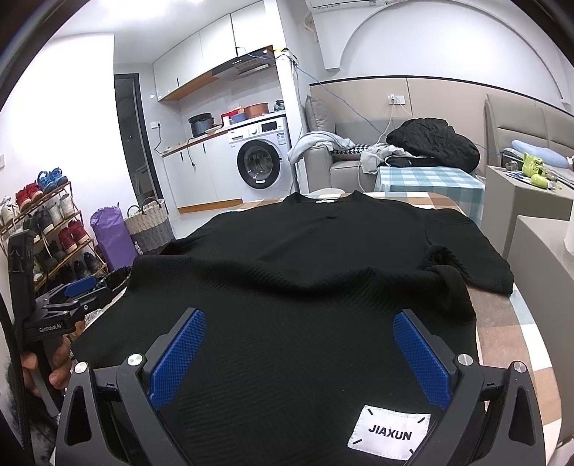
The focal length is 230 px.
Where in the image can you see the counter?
(548, 313)

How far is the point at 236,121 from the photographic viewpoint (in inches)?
96.31

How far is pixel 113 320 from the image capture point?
11.55 inches

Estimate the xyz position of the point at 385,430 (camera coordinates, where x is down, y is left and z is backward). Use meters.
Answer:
(0.151, -0.074, -0.113)

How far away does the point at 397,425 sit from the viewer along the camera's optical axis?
0.113 metres

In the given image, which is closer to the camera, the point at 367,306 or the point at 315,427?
the point at 315,427

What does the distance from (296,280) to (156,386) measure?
9.51 inches

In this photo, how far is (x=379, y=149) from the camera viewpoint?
1.745 m

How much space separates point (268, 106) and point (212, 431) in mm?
2837

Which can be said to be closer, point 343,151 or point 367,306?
point 367,306

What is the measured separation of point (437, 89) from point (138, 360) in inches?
134.38

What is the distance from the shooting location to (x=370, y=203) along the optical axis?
563 mm

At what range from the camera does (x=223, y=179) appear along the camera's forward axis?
277.8 cm

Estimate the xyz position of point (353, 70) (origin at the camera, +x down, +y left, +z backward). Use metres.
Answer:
(-2.148, -0.818, -2.339)

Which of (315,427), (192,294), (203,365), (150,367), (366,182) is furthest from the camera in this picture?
(366,182)

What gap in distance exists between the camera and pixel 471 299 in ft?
0.691

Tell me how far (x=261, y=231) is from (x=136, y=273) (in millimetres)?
291

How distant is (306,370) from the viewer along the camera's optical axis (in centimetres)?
18.9
